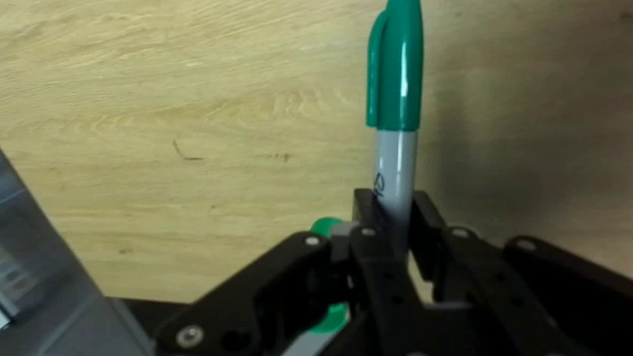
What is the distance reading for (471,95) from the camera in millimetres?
340

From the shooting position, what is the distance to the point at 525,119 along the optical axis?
1.113ft

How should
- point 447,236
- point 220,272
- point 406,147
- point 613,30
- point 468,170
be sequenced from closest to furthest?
point 447,236 → point 406,147 → point 613,30 → point 468,170 → point 220,272

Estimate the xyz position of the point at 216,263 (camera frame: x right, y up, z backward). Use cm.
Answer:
(-14.3, -12.2, -56.3)

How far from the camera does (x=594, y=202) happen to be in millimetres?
364

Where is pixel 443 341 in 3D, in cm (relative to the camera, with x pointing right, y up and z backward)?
(2.6, -3.4, -8.1)

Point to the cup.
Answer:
[331,319]

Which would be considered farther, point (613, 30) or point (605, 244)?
point (605, 244)

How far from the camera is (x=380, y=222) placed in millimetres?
140

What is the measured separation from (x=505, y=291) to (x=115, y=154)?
499 millimetres

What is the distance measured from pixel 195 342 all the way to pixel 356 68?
0.300 m

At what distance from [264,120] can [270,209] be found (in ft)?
0.395

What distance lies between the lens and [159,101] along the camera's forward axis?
429 millimetres

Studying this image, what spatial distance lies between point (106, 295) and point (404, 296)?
74.7 cm

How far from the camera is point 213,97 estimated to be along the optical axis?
405 mm

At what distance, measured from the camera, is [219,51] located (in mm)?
373

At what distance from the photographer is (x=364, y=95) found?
357 millimetres
